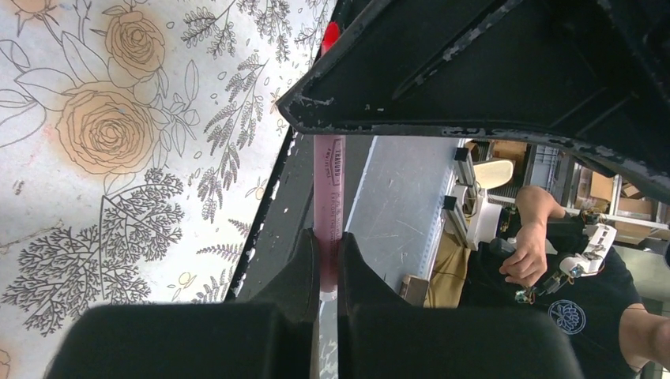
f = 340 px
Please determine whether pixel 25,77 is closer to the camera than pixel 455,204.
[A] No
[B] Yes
B
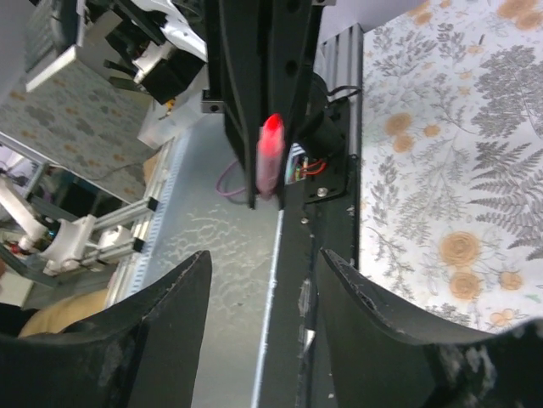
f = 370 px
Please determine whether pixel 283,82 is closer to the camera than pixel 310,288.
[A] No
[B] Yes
B
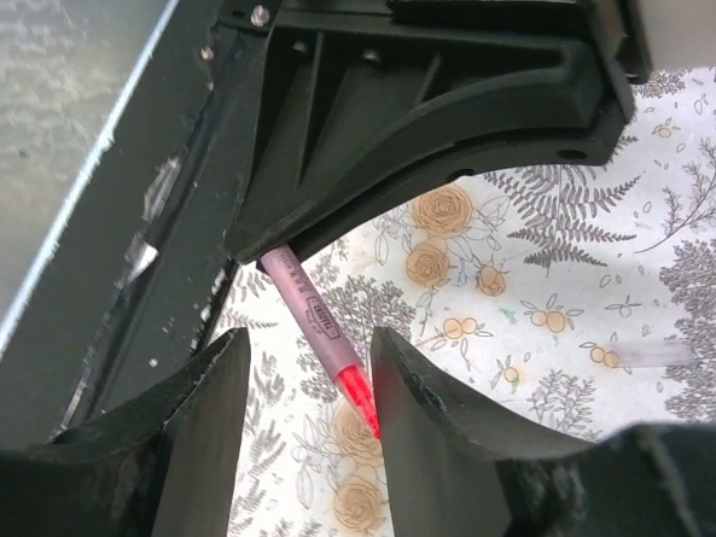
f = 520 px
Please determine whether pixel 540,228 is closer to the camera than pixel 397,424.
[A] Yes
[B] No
B
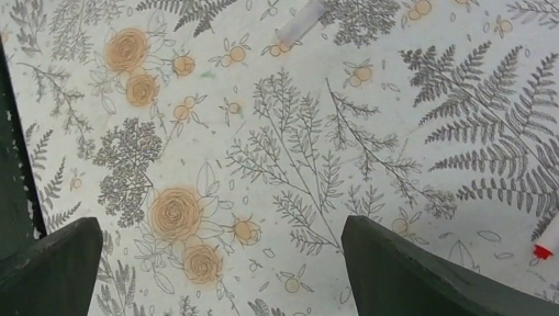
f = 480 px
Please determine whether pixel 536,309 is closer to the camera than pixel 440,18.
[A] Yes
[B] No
A
